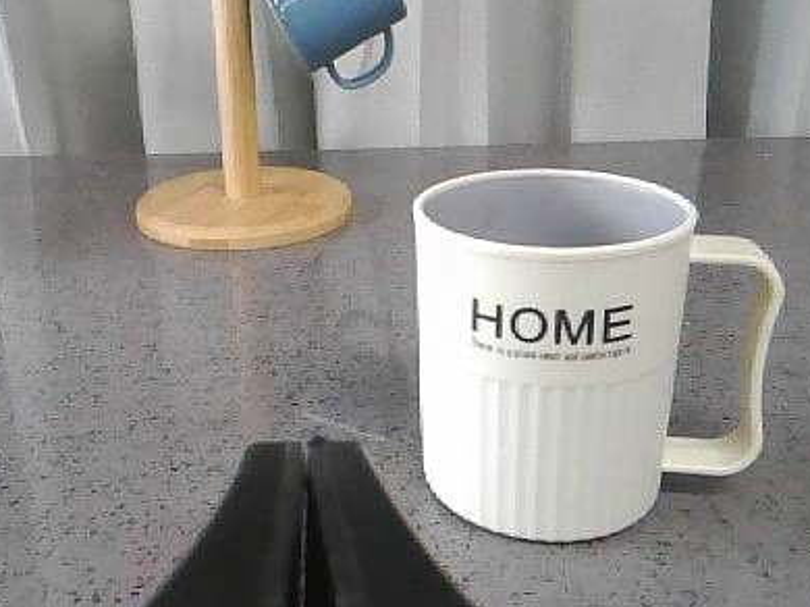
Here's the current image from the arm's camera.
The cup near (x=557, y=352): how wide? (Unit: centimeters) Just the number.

10.3

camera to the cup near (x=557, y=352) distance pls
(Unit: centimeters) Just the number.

28.7

